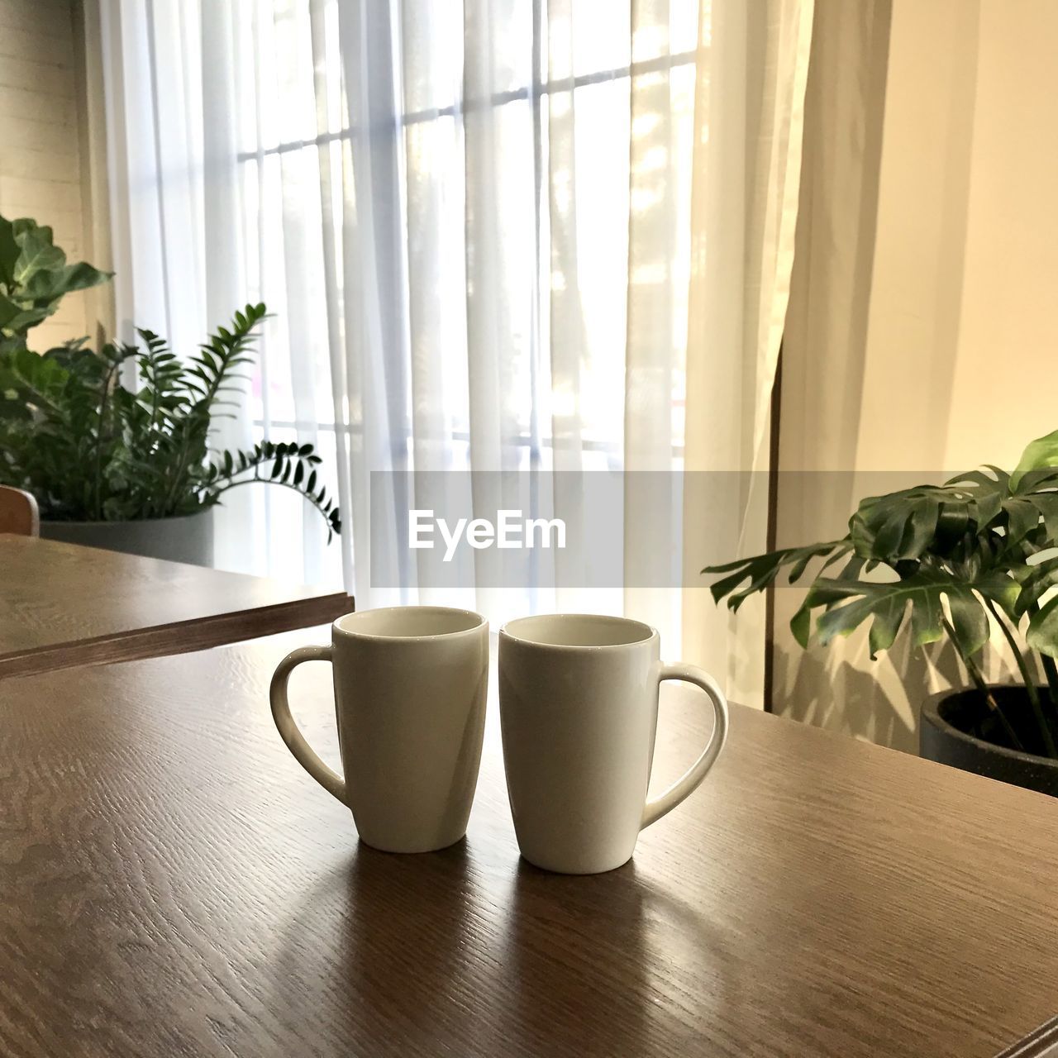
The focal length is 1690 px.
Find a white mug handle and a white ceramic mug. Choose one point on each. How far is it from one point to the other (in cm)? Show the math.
White mug handle: pixel (707, 752), depth: about 87.2 cm
White ceramic mug: pixel (588, 736), depth: about 83.9 cm
Offset in the image plane: about 6.3 cm
Depth offset = 87.2 - 83.9 = 3.3 cm
Straight-line distance = sqrt(offset in the image plane^2 + depth offset^2) = sqrt(6.3^2 + 3.3^2) = 7.1 cm
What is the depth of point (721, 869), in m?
0.861
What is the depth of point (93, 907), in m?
0.829
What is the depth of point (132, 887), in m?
0.847
